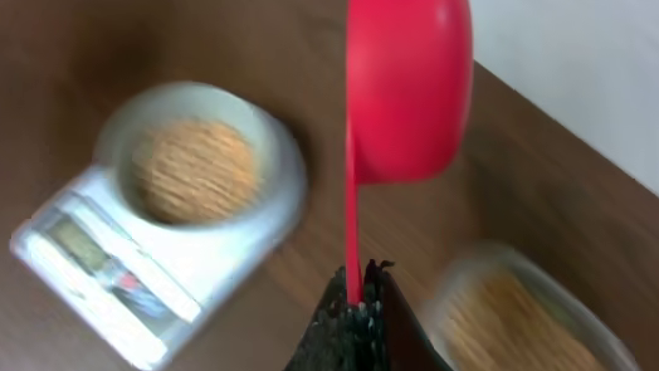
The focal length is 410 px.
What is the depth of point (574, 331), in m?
0.330
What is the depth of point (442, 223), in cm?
40.9
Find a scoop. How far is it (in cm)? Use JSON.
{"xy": [410, 39], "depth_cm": 8.8}
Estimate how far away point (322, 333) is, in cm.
7.2
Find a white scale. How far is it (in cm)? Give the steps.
Location: (145, 274)
Opposite edges: (74, 310), (261, 110)
Size in pixels = sqrt((261 - 74)^2 + (310 - 110)^2) = 274 px
Actual size ≈ 21.8 cm
Distance from the camera = focal length * actual size / size in pixels = 410 * 21.8 / 274 = 32.6 cm
